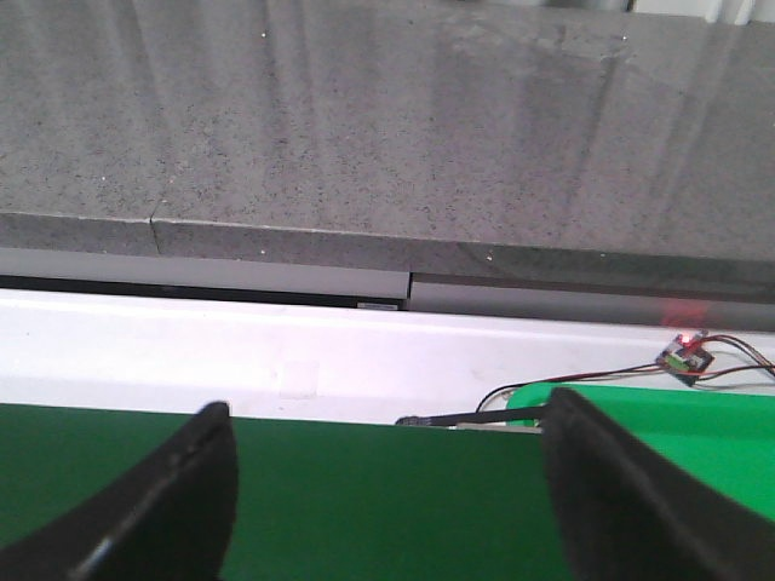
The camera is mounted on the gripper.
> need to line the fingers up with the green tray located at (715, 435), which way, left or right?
right
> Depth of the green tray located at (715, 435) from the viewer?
18.6 inches
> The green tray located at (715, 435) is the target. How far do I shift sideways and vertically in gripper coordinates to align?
right 10.0 inches / down 8.3 inches
